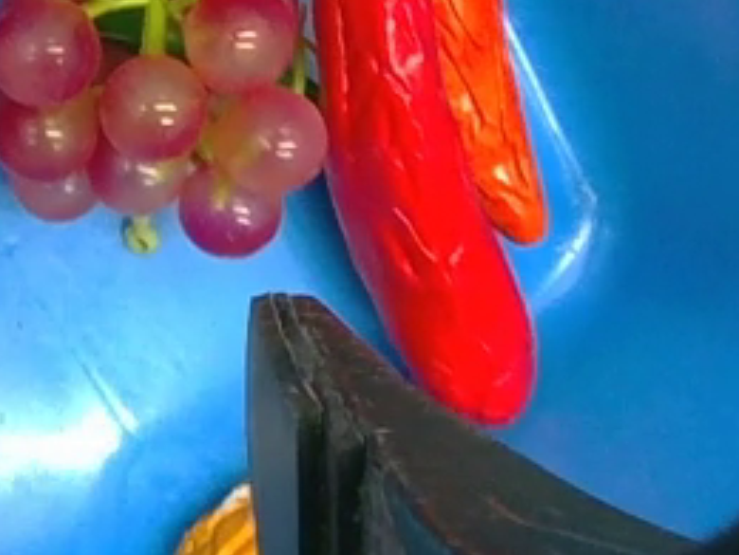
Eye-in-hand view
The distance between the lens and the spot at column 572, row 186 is 295 millimeters.
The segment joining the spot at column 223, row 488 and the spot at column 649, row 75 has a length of 124 millimeters.
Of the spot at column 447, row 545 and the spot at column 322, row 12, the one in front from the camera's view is the spot at column 447, row 545.
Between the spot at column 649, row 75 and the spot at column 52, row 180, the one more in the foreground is the spot at column 52, row 180.
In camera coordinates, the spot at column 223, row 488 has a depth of 267 millimeters.
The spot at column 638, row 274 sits 291 millimeters from the camera.
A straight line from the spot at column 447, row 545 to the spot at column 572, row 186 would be 230 millimeters long.
